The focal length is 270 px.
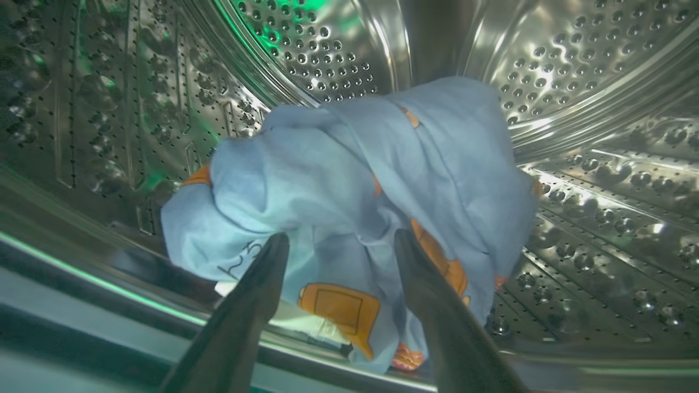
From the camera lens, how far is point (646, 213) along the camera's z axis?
186 millimetres

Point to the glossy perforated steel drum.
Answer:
(573, 54)
